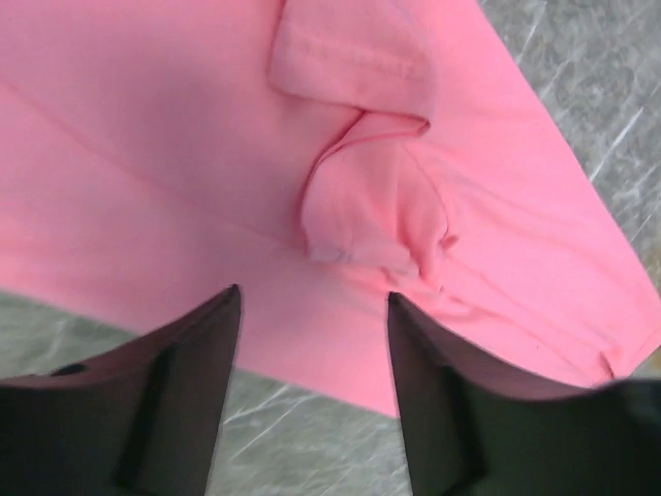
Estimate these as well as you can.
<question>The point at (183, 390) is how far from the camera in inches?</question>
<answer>3.6 inches</answer>
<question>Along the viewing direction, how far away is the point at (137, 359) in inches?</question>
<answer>3.2 inches</answer>
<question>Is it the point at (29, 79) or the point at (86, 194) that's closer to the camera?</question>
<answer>The point at (29, 79)</answer>
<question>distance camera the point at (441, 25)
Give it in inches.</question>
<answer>7.3 inches</answer>
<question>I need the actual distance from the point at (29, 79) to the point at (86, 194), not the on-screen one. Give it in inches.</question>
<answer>1.6 inches</answer>
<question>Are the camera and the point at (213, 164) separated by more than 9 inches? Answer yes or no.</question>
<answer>No</answer>
